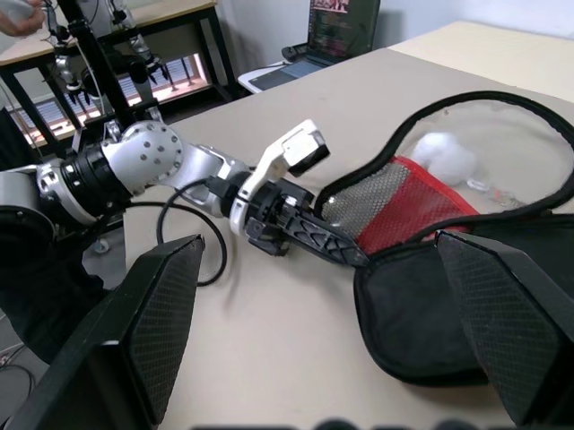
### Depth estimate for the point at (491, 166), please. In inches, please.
Approx. 15.4 inches.

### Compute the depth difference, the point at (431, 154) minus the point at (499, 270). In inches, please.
Approx. 12.6 inches.

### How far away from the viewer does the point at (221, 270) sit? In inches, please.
Approx. 13.9 inches.

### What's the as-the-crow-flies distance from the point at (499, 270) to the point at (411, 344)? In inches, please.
Approx. 7.4 inches.

